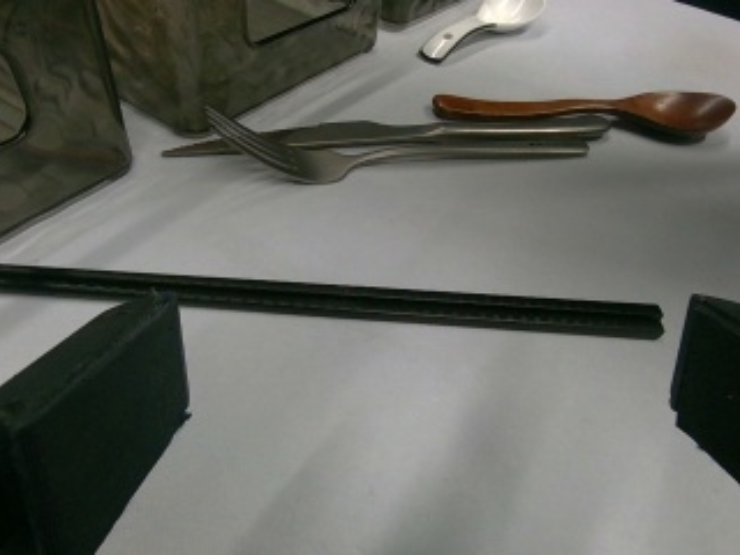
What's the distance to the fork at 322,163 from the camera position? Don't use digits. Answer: Two hundred twenty-one millimetres
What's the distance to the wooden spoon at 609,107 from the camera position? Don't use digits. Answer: Two hundred seventy-seven millimetres
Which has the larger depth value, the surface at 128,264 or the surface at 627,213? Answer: The surface at 627,213
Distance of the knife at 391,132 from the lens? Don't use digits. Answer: Two hundred forty-two millimetres
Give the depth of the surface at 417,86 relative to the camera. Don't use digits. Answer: Two hundred eighty-two millimetres
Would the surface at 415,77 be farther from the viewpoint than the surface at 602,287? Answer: Yes
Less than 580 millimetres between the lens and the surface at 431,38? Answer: Yes
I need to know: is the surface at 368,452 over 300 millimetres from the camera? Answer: No
